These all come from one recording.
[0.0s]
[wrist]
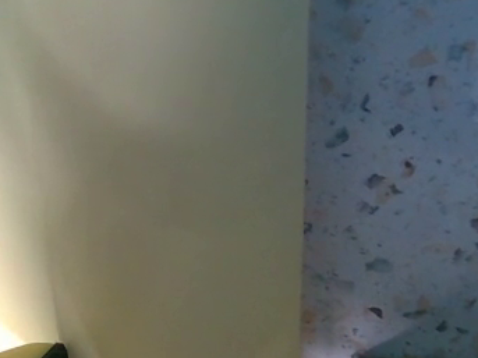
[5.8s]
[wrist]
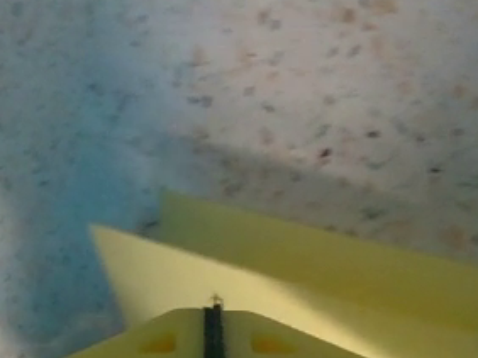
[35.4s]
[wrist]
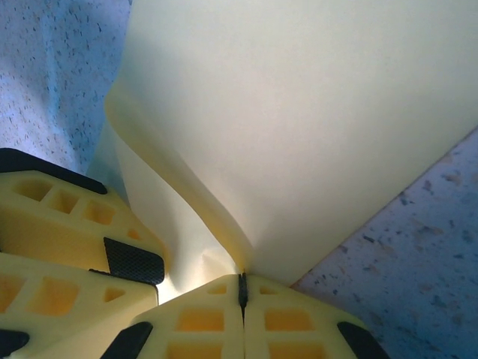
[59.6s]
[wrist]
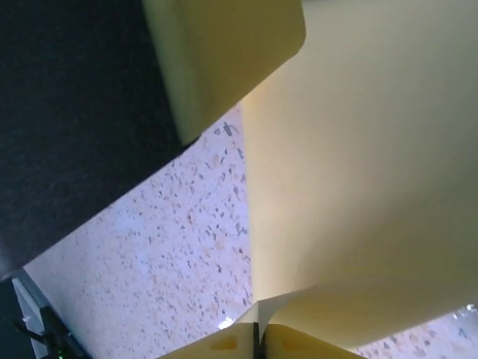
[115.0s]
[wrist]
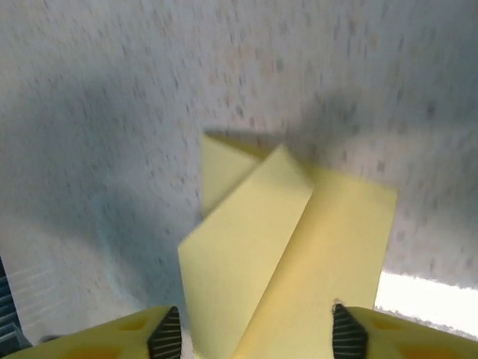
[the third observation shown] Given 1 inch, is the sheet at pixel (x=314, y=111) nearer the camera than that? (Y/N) N.
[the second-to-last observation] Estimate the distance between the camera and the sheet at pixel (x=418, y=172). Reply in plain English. As far as I can tell, the sheet at pixel (x=418, y=172) is 3.5 inches from the camera.
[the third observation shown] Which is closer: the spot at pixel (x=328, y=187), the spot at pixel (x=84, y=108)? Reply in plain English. Between the spot at pixel (x=328, y=187) and the spot at pixel (x=84, y=108), the one that comes first in depth is the spot at pixel (x=328, y=187).
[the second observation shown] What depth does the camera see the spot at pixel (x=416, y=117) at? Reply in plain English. Measured from the camera, the spot at pixel (x=416, y=117) is 4.2 inches away.
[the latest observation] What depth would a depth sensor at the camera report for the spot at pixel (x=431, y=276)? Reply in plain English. The distance from the camera to the spot at pixel (x=431, y=276) comes out to 4.5 inches.
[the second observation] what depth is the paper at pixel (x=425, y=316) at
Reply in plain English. Looking through the camera, the paper at pixel (x=425, y=316) is about 4.4 inches away.
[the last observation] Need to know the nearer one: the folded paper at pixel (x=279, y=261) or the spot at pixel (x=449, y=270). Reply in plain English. The folded paper at pixel (x=279, y=261) and the spot at pixel (x=449, y=270) differ in depth, and the closer of them is the spot at pixel (x=449, y=270).
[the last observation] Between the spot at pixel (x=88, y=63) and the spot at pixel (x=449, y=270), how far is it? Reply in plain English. The distance separating the spot at pixel (x=449, y=270) and the spot at pixel (x=88, y=63) is roughly 9.3 inches.
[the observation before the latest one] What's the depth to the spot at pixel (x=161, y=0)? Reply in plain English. Relative to the camera, the spot at pixel (x=161, y=0) sits at a depth of 2.2 inches.
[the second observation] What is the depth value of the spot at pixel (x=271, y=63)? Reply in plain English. The photo places the spot at pixel (x=271, y=63) at a depth of 4.9 inches.
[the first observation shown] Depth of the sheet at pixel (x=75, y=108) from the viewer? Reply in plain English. The sheet at pixel (x=75, y=108) has a depth from the camera of 3.2 inches.
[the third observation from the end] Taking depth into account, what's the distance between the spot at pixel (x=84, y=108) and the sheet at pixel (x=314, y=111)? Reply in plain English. Straight-line distance, the spot at pixel (x=84, y=108) to the sheet at pixel (x=314, y=111): 4.4 inches.
